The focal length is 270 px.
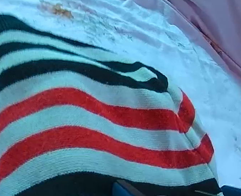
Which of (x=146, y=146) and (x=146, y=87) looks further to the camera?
(x=146, y=87)

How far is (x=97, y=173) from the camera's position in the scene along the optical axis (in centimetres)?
15.3

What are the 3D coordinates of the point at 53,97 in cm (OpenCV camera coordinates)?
(-4.9, -0.1, 19.1)

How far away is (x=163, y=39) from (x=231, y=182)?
31.3cm

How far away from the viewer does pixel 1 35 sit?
24.0 cm

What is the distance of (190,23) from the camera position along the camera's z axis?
26.89 inches

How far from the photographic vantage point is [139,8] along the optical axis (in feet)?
2.047

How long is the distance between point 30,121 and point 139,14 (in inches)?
18.80

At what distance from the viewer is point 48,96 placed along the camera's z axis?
7.47 inches

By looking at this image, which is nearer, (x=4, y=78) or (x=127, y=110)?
(x=4, y=78)

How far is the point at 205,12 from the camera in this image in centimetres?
67.3

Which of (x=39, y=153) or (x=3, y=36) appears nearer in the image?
(x=39, y=153)

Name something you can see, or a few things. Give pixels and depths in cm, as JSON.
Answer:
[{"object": "striped garment", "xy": [85, 130], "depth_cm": 17.9}]

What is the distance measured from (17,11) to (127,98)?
0.219 m

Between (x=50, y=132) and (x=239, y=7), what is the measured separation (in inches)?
29.17

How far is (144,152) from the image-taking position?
203 mm

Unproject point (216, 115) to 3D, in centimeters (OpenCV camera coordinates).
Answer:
(16.7, 2.5, 44.1)

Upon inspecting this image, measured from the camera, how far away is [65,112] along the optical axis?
0.184m
